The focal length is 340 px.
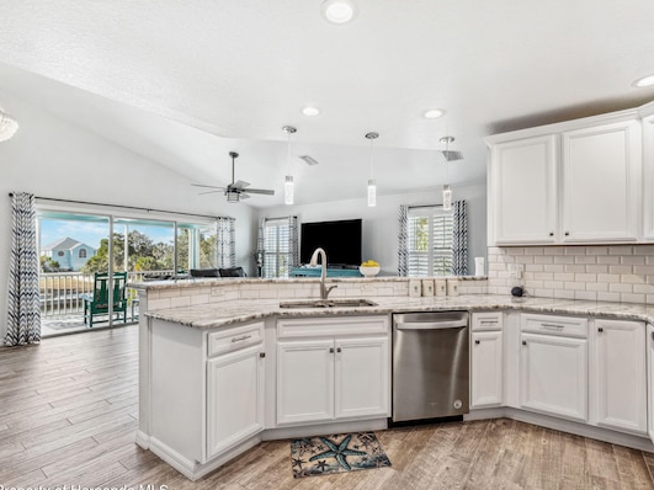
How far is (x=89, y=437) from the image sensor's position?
7.98 feet

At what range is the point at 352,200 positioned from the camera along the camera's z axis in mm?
7658

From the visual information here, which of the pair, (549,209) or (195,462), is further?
(549,209)

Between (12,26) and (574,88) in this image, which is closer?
(12,26)

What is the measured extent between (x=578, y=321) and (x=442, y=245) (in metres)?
4.22

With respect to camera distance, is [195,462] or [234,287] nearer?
[195,462]

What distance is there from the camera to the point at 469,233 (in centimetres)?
609

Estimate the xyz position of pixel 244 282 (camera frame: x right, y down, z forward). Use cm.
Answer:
(-68, 32, 288)

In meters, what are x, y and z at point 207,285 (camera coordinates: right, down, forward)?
(-0.90, 0.30, 2.62)

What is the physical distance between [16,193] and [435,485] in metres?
6.39

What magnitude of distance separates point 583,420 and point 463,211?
427cm

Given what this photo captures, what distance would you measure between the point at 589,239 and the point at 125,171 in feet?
23.2

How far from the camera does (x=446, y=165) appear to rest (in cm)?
528

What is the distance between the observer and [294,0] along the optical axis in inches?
62.2

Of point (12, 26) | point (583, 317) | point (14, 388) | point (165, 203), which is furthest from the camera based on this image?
point (165, 203)

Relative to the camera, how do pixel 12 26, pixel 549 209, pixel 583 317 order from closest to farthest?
1. pixel 12 26
2. pixel 583 317
3. pixel 549 209

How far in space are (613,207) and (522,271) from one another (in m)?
0.85

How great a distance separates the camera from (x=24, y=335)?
5.06 meters

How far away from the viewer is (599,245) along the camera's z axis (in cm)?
260

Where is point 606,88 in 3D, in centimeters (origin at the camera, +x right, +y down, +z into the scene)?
(190, -106, 228)

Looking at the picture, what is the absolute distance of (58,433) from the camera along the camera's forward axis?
2489 millimetres

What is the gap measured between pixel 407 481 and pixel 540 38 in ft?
8.17

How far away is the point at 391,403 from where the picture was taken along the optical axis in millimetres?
2417
